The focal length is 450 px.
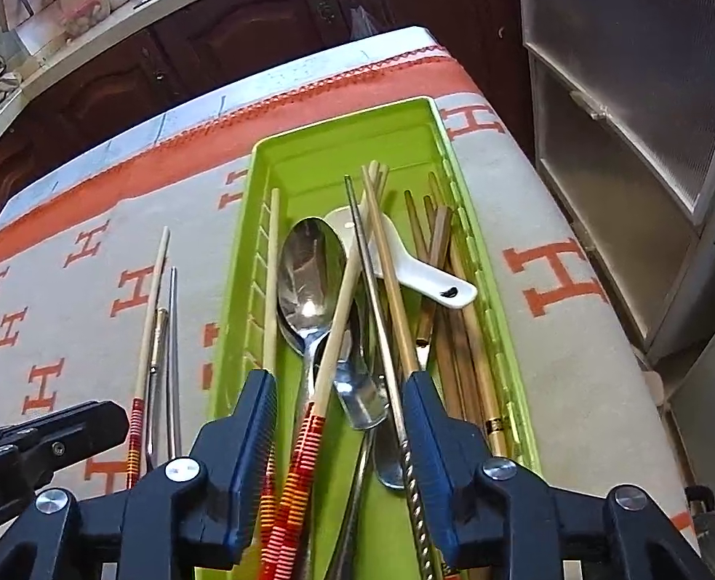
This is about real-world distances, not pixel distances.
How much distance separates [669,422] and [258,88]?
86.2 centimetres

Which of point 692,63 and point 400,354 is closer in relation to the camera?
point 400,354

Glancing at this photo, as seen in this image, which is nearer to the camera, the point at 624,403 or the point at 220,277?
the point at 624,403

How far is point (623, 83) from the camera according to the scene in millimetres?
522

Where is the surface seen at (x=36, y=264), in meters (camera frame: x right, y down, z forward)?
(-0.334, -0.024, 0.378)

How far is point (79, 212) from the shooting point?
0.408 metres

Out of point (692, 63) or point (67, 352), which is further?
point (692, 63)

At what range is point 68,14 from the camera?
2.978 feet

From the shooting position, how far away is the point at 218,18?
2.417 ft

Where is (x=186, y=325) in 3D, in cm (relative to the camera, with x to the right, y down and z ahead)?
(-10.6, 2.3, 26.3)

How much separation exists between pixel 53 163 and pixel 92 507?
1.072 m

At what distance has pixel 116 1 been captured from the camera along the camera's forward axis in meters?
0.965

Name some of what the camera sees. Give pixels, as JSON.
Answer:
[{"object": "green tray", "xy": [472, 243]}]

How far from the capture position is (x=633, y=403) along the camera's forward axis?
0.539ft

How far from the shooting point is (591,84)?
2.020ft

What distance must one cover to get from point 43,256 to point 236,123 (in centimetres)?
24.8

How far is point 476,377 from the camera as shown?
0.612 feet

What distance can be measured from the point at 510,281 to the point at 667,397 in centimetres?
70.1
